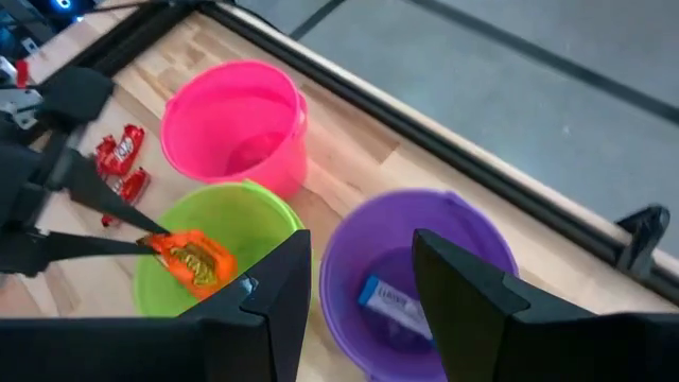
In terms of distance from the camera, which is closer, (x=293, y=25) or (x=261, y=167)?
(x=261, y=167)

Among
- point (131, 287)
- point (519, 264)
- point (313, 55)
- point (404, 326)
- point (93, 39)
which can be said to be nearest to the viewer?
point (404, 326)

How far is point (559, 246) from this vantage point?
1.177ft

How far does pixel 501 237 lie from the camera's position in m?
0.262

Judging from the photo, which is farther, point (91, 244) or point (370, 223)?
point (370, 223)

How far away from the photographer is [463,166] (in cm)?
39.9

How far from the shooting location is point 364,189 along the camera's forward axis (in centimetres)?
41.9

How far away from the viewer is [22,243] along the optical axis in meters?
0.206

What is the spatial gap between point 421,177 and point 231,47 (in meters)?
0.372

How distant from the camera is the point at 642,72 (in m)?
1.384

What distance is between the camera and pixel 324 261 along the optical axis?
272 millimetres

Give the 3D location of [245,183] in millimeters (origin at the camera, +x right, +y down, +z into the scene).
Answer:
(-83, -6, 313)

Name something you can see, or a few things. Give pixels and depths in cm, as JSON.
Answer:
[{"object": "blue-and-white wrapped candy", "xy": [392, 299], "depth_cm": 34.6}, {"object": "purple cup", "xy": [387, 228], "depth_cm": 33.7}]

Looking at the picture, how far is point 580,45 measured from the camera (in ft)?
4.858

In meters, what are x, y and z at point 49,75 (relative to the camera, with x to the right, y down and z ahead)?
(-0.482, -0.189, 0.572)

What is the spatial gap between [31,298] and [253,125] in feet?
1.134

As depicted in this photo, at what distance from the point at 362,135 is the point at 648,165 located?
4.382 feet

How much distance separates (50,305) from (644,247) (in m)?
0.644
